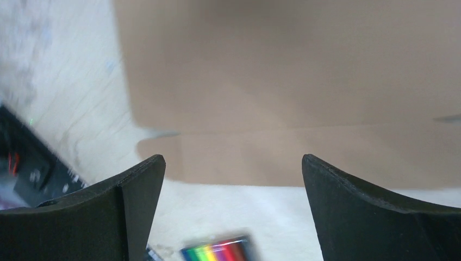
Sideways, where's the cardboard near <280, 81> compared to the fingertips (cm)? 4.7 to the right
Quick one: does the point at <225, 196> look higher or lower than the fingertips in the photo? lower
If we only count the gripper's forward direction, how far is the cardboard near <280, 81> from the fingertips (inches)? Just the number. 4.2
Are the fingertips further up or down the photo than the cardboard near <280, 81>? down
